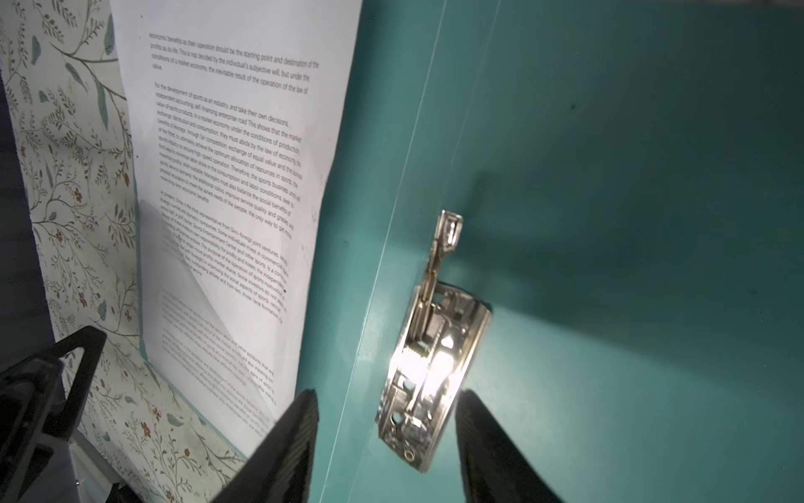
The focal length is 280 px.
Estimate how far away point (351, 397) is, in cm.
16.7
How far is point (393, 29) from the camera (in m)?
0.119
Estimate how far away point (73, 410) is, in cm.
21.4
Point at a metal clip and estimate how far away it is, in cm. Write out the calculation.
Location: (448, 318)
Opposite edges: (401, 330), (472, 355)
Span in pixels = √((472 − 401)² + (355 − 330)²) = 75 px
Physical span ≈ 3.4 cm
Distance from the camera = focal length × physical span / span in pixels = 280 × 3.4 / 75 = 12.7 cm
